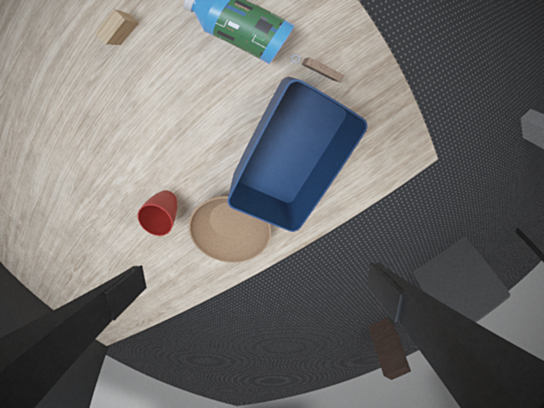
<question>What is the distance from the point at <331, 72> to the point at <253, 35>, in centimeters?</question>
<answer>~12.0 centimeters</answer>
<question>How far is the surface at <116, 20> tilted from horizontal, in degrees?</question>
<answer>~1°</answer>
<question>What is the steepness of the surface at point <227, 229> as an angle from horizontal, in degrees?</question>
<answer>~0°</answer>
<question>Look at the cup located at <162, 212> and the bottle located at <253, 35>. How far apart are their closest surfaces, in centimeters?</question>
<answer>~27.2 centimeters</answer>
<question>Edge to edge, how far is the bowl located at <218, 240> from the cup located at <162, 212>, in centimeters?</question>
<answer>~2.5 centimeters</answer>
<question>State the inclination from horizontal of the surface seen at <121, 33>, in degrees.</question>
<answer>~90°</answer>
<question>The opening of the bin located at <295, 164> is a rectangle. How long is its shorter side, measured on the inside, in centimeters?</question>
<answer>~11.8 centimeters</answer>
